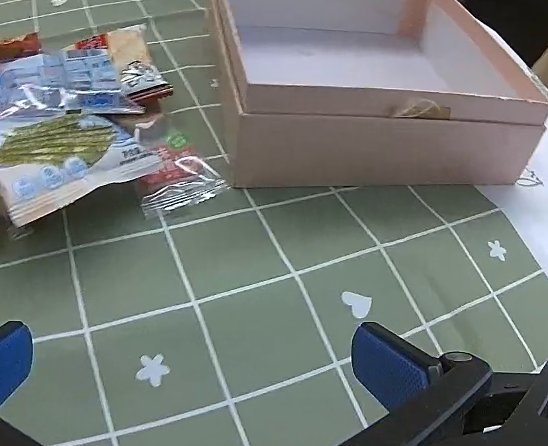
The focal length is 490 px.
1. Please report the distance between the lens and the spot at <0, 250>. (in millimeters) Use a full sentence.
The estimated depth of the spot at <0, 250> from the camera is 224 millimeters.
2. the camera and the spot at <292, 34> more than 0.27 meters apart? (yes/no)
yes
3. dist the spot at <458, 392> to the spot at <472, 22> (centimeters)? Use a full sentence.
The spot at <458, 392> and the spot at <472, 22> sit about 34.5 centimeters from each other.
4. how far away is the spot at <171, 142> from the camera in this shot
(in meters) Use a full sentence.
The distance from the camera to the spot at <171, 142> is 0.285 meters.
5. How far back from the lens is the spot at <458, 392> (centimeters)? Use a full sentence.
The distance from the camera to the spot at <458, 392> is 7.8 centimeters.
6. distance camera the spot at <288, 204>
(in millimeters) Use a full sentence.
The distance from the camera to the spot at <288, 204> is 273 millimeters.
